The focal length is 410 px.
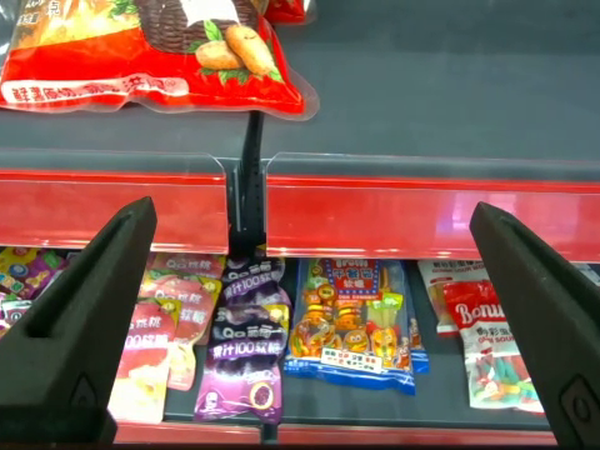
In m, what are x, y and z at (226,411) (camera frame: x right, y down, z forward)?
(-0.096, 0.244, 0.527)

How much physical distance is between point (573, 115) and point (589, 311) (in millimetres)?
203

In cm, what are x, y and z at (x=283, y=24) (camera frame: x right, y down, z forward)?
(-1.3, -15.6, 31.9)

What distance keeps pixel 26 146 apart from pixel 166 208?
0.08 meters

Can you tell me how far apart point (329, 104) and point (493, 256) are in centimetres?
15.9

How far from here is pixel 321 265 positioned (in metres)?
0.65

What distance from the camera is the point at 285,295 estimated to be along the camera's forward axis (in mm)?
631

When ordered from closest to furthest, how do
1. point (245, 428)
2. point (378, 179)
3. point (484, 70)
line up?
point (378, 179), point (484, 70), point (245, 428)

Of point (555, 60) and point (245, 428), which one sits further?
point (245, 428)

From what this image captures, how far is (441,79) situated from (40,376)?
272mm

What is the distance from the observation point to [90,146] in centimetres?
21.8

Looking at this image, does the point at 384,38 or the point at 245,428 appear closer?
the point at 384,38

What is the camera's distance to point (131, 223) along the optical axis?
0.11m

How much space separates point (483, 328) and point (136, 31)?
1.798 feet

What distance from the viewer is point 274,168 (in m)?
0.21

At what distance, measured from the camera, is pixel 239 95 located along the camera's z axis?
0.774ft

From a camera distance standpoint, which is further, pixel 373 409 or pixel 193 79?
pixel 373 409

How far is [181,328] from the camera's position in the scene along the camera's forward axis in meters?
0.58

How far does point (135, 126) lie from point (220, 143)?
5.3 cm

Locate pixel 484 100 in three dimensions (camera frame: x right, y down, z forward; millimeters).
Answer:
(113, -76, 255)

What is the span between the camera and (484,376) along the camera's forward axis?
21.48 inches

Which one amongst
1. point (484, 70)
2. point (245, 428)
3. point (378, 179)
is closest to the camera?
point (378, 179)

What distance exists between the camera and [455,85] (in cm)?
26.5
